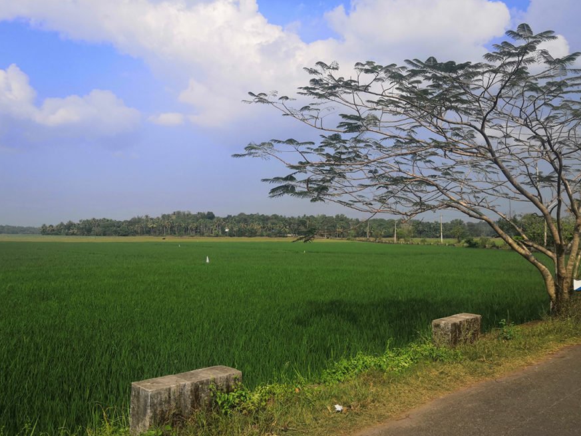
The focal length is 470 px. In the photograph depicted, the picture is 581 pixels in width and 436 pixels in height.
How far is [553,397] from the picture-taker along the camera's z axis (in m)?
4.50

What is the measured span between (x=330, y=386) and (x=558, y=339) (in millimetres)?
4190

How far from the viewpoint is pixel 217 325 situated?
317 inches

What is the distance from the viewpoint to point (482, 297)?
40.4 ft

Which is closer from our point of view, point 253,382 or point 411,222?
point 253,382

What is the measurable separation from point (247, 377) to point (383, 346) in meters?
2.50

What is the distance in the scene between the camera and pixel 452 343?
6.09 m

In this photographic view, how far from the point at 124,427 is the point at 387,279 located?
14378 millimetres

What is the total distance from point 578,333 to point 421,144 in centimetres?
380

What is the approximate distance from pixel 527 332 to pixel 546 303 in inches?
199

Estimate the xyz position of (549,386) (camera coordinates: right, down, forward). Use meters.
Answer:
(2.62, 1.71, 4.86)

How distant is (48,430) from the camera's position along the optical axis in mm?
3644

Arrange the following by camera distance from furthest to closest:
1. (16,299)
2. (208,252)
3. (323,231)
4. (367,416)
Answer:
(208,252) → (16,299) → (323,231) → (367,416)

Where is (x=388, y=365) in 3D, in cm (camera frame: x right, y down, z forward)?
(111, 169, 540)

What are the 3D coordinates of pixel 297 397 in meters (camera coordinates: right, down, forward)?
(0.06, 1.63, 4.28)

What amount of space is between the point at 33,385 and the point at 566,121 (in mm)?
8519

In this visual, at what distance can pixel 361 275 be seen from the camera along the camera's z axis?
18.9 meters

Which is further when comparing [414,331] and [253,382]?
[414,331]

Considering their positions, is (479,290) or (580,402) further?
(479,290)

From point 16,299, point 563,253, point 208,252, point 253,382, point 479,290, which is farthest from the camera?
point 208,252

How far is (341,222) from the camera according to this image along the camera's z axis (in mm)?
6858

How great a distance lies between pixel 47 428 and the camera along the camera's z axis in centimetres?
368

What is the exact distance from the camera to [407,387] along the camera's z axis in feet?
15.4
